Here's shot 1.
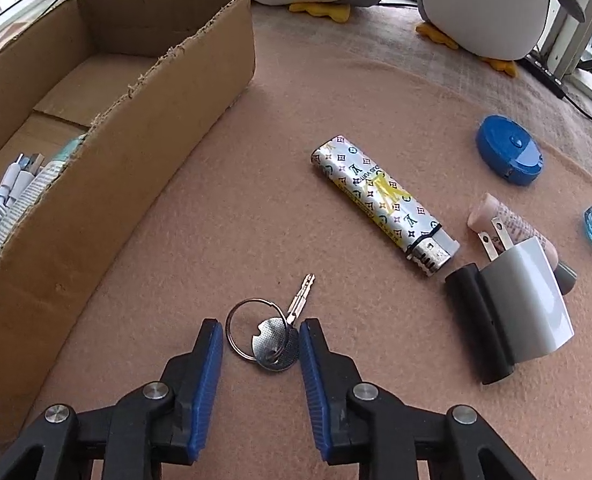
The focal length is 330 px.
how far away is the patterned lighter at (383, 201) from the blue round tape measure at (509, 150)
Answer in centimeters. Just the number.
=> 10.0
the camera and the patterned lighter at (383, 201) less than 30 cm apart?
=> Yes
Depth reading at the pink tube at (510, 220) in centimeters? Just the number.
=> 13.5
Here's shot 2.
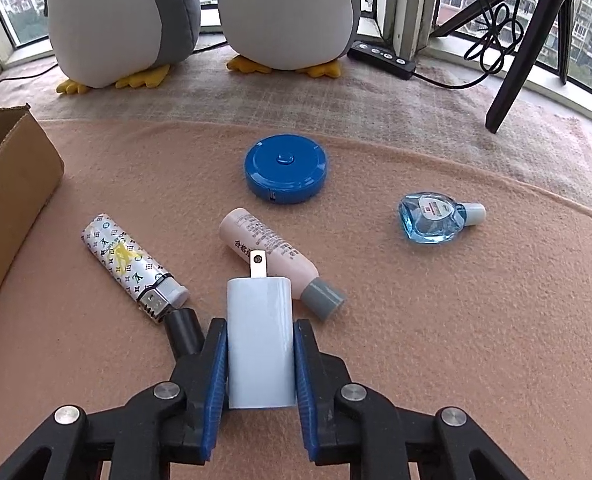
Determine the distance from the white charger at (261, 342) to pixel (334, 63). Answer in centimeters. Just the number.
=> 25.7
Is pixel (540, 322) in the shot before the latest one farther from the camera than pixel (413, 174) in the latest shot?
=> No
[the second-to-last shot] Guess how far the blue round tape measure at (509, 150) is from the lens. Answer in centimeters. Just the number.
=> 16.6
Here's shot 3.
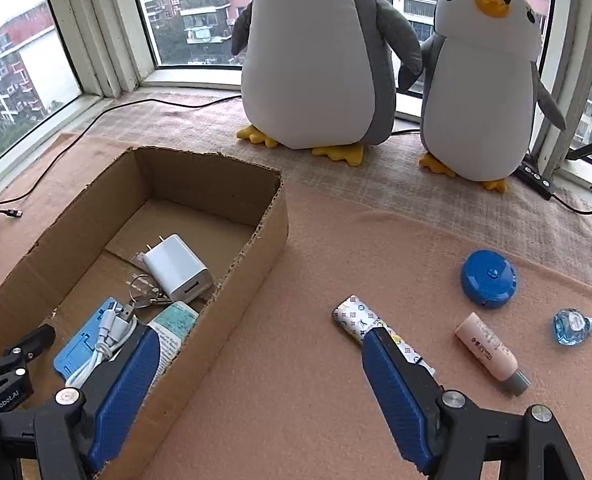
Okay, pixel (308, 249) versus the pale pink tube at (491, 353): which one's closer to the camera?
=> pale pink tube at (491, 353)
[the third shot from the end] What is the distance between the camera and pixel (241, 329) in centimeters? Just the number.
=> 12.7
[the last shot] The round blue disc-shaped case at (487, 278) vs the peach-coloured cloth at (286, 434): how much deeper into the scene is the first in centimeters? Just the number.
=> 4.9
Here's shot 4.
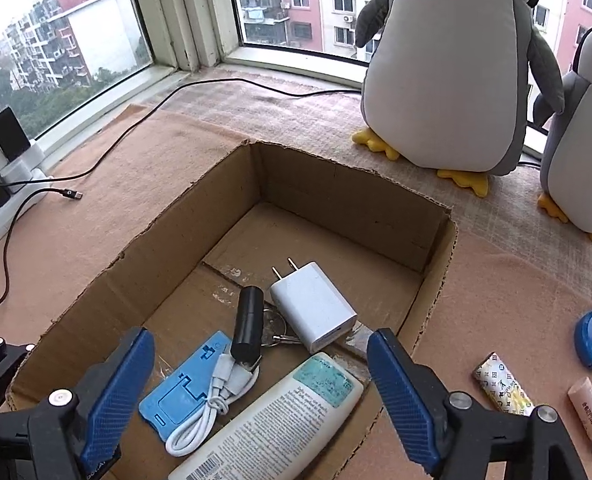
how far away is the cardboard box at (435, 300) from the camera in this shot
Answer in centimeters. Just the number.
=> 15.5
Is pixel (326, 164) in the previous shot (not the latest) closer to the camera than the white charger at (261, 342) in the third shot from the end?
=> No
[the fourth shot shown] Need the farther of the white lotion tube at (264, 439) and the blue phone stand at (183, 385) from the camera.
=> blue phone stand
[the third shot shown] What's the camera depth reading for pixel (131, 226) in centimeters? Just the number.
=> 29.1
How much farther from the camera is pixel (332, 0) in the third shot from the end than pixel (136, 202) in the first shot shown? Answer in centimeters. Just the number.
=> 8.0
